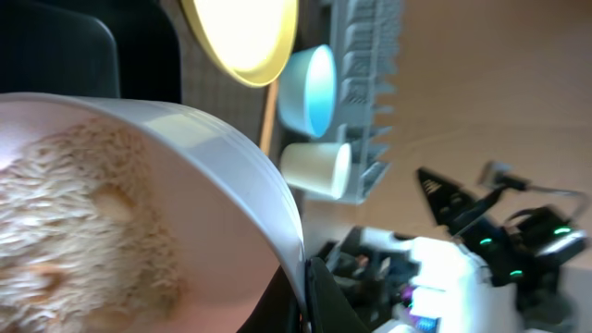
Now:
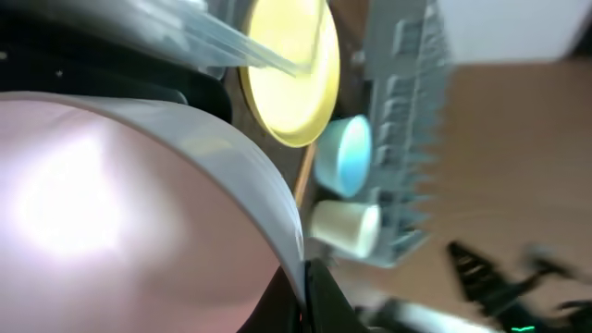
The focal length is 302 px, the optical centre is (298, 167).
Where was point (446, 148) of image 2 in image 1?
[401, 78]
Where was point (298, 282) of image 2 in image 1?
on the gripper
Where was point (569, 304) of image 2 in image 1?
[519, 214]
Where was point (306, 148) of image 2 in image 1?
[268, 88]
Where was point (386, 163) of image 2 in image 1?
[351, 97]
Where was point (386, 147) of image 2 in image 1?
[350, 79]
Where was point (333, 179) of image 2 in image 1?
[301, 120]
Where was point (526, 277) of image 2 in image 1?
[487, 194]
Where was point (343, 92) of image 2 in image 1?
[300, 19]
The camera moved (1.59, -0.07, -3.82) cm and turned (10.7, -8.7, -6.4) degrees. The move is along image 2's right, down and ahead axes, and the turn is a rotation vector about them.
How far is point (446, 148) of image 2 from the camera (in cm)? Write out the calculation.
Same point in image 1: (401, 78)
Lens distortion: small
Without the rotation = (401, 78) rotated by (-10.7, 8.7, 6.4) degrees = (457, 148)
Shift in x = 457 - 446 = 11 px
Pixels from centre = 457 - 298 = 159 px
Depth = (focal length * move right - pixels from centre * move ahead) / shift = (302 * 1.59 - 159 * (-3.82)) / 11 = (480.18 - (-607.38)) / 11 = 1087.56 / 11 = 98.9 cm
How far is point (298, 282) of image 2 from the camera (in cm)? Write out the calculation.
Same point in image 1: it moves with the camera, so can't triangulate
Depth ~ 7.1 cm
